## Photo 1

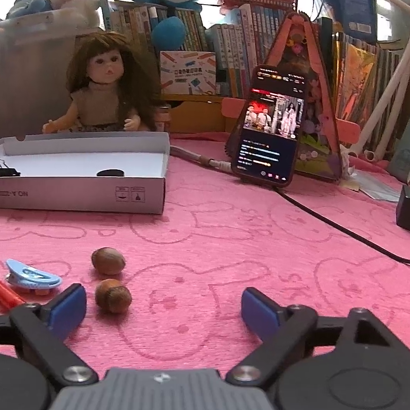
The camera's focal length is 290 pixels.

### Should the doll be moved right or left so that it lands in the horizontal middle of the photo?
right

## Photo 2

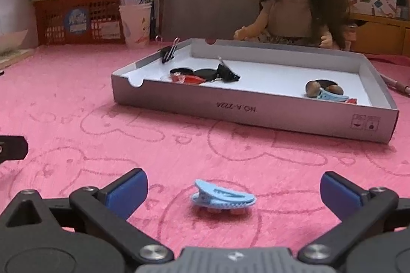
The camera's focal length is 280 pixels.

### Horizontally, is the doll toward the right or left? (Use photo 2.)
right

